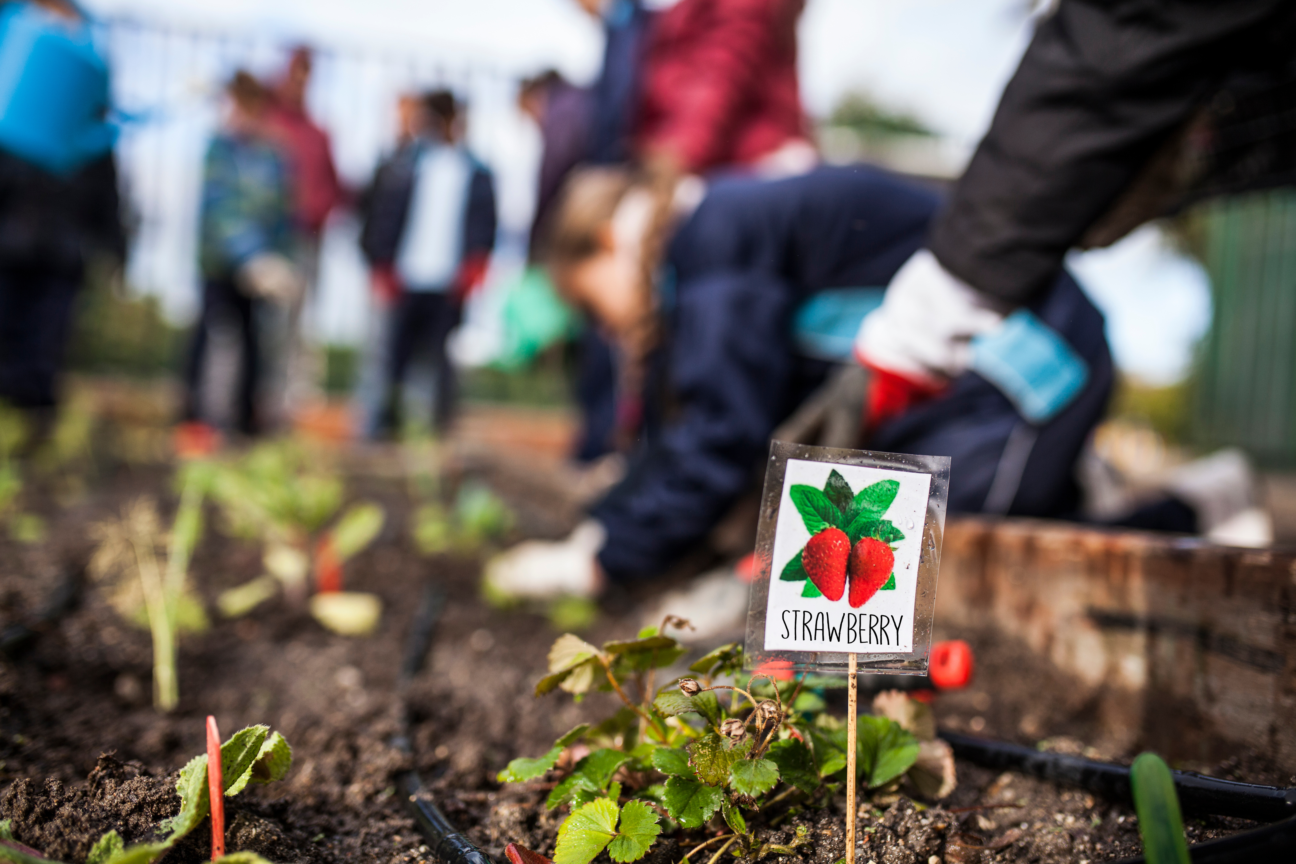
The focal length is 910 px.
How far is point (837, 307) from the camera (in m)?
1.166
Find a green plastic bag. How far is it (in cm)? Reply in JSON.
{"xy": [533, 319], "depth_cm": 185.0}
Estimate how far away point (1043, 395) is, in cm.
101.3
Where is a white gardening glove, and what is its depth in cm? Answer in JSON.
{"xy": [925, 324], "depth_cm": 87.2}
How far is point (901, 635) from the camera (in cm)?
54.7
